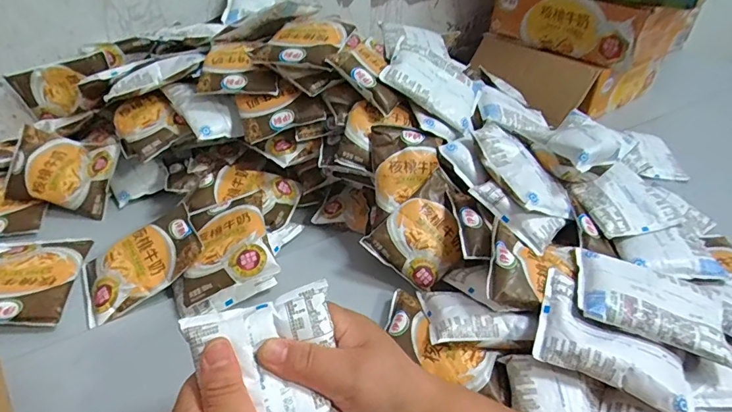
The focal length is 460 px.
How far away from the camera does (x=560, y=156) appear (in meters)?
0.505

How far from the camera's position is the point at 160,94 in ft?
1.931

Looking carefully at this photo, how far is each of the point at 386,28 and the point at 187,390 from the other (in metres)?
0.537

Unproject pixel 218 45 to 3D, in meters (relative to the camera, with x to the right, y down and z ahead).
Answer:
(-0.195, -0.212, 0.603)

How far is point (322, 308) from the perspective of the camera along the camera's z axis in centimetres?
30.8

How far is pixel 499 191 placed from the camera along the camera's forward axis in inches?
19.22

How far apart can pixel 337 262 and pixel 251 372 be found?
24.7cm

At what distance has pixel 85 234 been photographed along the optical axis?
21.95 inches

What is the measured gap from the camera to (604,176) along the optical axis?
0.526 m

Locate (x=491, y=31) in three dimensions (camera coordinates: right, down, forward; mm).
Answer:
(278, -387, 1012)

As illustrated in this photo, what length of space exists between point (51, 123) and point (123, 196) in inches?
5.61

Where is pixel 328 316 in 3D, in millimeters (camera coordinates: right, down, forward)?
(-26, 75, 310)

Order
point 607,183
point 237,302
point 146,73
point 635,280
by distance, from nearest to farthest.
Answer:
1. point 635,280
2. point 237,302
3. point 607,183
4. point 146,73

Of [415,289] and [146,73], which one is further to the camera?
[146,73]

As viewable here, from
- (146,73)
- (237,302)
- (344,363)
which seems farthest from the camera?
(146,73)

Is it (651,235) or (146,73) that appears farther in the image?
(146,73)

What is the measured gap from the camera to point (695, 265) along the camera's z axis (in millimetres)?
454

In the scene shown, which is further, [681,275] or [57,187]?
[57,187]

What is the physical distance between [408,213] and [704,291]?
290mm

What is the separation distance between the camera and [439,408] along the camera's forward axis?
30.2 centimetres

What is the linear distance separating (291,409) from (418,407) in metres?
0.082

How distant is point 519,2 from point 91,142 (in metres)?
0.806

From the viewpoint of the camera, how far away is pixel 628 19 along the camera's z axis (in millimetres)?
759
